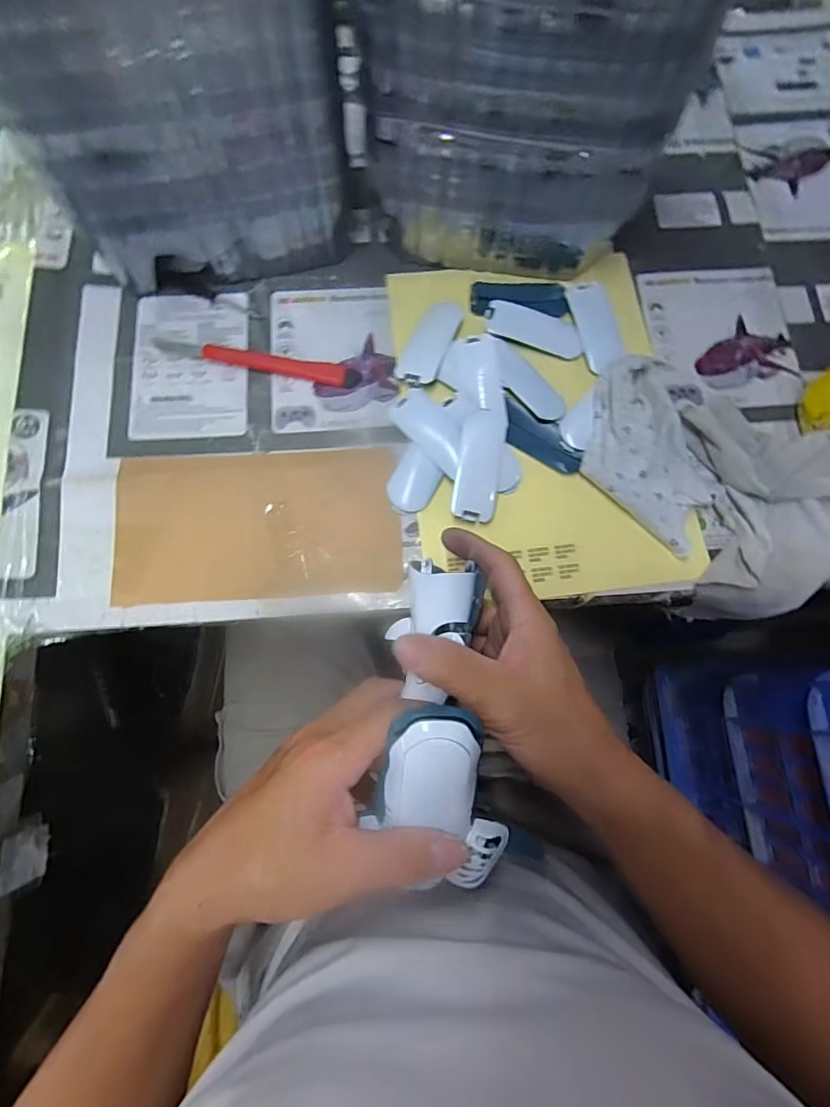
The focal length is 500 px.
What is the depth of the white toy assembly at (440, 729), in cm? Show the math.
Edge pixels: (413, 560), (477, 888)
Physical span ≈ 18.5 cm
Span in pixels = √((477 - 413)² + (888 - 560)²) = 334 px
Depth = focal length × physical span / span in pixels = 500 × 18.5 / 334 = 27.7 cm
